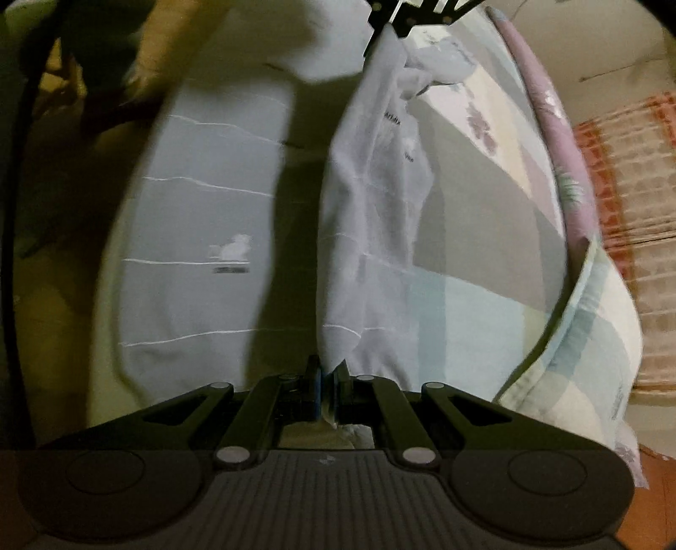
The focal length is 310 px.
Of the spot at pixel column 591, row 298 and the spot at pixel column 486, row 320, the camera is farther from the spot at pixel column 591, row 298.
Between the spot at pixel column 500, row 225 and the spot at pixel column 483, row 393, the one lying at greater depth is the spot at pixel column 500, row 225.
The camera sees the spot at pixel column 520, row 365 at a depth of 0.415 meters.
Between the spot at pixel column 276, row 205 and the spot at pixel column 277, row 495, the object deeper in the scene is the spot at pixel column 276, row 205.
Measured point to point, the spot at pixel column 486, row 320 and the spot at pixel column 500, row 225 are 0.162 meters apart.
